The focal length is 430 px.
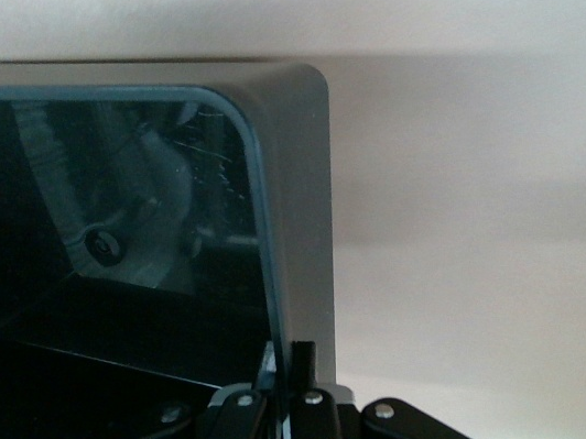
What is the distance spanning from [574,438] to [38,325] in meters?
0.442

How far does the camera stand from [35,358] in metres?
0.338

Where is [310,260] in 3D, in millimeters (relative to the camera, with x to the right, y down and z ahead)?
(7, 16, 165)

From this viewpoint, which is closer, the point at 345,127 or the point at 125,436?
the point at 125,436

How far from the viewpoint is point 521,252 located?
0.264 metres

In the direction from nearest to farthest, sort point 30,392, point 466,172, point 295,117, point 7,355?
point 295,117
point 466,172
point 30,392
point 7,355

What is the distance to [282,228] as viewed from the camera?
13.1 centimetres

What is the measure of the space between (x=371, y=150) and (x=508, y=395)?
0.229 metres

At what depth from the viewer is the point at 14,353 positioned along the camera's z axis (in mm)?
343

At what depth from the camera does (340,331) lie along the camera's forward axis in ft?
1.086

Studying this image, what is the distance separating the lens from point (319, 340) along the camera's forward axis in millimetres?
190

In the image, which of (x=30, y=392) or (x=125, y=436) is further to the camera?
(x=30, y=392)

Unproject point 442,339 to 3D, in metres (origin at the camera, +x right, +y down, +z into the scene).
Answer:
(0.112, 0.090, 0.314)

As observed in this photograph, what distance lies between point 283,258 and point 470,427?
312 millimetres

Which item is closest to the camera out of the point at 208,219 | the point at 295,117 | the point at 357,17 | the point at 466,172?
the point at 295,117

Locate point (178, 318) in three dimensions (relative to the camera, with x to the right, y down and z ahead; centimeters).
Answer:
(-8.5, 7.4, 32.6)

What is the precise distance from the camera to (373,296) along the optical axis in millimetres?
309

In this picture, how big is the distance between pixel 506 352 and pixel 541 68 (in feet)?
0.668

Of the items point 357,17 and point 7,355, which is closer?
point 357,17

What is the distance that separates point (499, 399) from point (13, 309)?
398 mm

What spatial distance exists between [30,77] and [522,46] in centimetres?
21.5

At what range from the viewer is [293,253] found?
144 millimetres

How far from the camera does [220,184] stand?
0.255m
